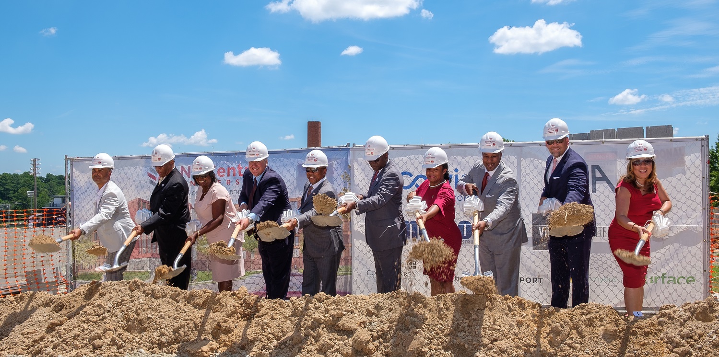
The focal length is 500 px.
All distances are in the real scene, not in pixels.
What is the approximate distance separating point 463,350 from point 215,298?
2.23m

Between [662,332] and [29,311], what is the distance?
18.4 feet

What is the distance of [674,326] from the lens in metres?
3.57

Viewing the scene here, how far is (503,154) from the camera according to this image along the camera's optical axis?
6.14 m

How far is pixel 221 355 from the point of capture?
4023 millimetres

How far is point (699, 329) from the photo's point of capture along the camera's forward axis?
11.5ft

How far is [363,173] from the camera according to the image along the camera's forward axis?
6.28 meters

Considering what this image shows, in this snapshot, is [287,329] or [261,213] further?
[261,213]

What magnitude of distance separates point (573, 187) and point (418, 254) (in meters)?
1.47

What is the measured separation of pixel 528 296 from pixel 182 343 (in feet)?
12.9

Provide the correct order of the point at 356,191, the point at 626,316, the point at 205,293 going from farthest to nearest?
the point at 356,191 > the point at 205,293 > the point at 626,316

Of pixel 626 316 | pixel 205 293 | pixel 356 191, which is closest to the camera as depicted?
pixel 626 316

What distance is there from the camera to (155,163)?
5488 millimetres

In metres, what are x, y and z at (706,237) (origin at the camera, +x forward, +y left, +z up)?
(5.62, -3.91, -0.66)

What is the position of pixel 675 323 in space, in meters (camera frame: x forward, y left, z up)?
(3.59, -2.27, -1.04)

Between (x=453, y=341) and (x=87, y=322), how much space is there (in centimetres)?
328

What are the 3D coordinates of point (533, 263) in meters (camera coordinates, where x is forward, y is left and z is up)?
(5.96, -2.08, -1.02)

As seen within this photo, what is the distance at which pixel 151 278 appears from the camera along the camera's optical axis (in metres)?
6.68

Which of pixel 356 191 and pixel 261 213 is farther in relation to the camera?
pixel 356 191

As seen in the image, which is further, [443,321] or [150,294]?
[150,294]

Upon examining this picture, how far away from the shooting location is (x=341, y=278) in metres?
6.24

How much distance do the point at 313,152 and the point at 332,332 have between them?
184 centimetres

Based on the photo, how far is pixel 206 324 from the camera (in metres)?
4.27
